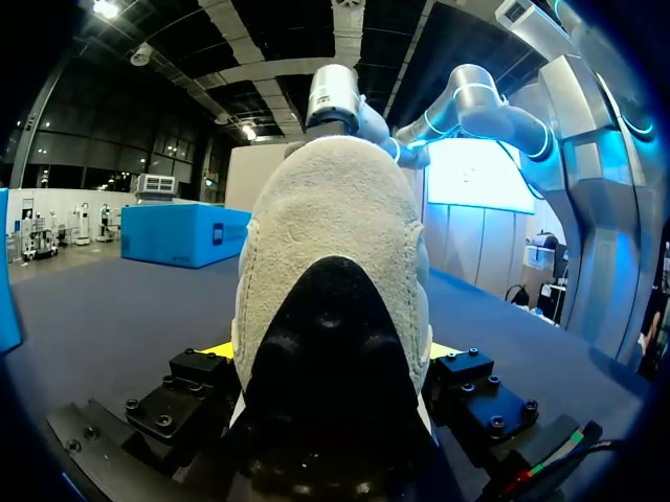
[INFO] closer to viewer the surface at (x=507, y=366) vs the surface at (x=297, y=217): The surface at (x=297, y=217)
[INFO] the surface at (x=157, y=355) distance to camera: 12.0 centimeters
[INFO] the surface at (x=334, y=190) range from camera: 7.6 centimeters
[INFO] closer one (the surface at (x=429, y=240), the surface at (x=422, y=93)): The surface at (x=429, y=240)
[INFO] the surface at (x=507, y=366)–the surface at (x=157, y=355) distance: 29.5 centimeters
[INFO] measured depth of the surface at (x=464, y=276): 215.9 centimeters
